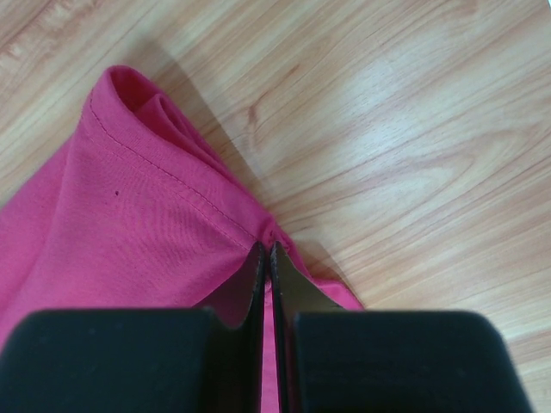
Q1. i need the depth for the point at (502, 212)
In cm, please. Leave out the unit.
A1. 13.9

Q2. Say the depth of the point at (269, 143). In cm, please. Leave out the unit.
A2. 13.4

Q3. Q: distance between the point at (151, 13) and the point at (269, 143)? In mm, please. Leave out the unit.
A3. 63

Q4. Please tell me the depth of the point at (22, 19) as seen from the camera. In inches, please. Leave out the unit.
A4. 4.8

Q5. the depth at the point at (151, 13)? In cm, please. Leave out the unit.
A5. 11.7

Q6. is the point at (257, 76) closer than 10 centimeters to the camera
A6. nope

